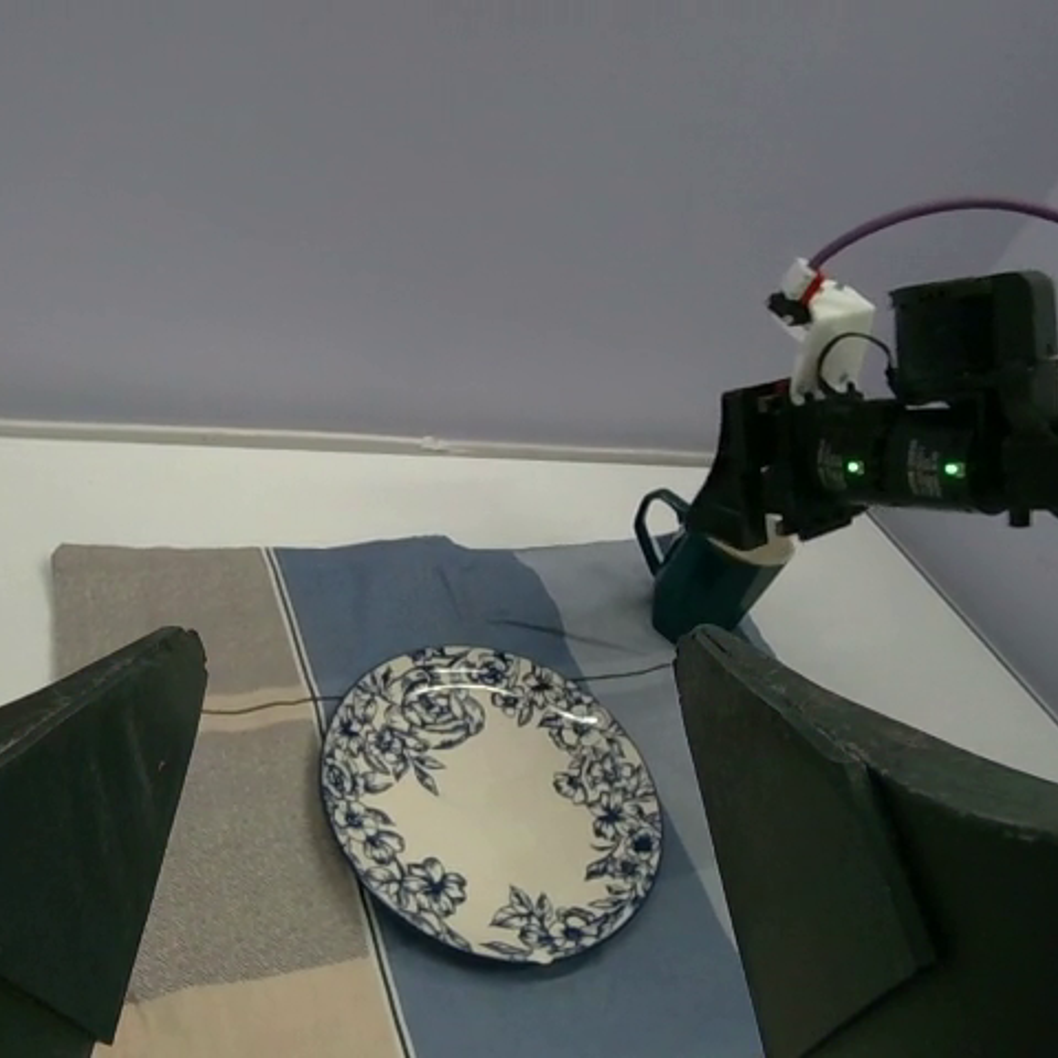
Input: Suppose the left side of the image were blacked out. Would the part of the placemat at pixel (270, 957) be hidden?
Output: yes
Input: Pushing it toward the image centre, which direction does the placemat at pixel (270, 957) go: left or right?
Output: right
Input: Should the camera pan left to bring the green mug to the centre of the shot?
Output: no
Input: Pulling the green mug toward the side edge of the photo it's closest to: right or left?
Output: right
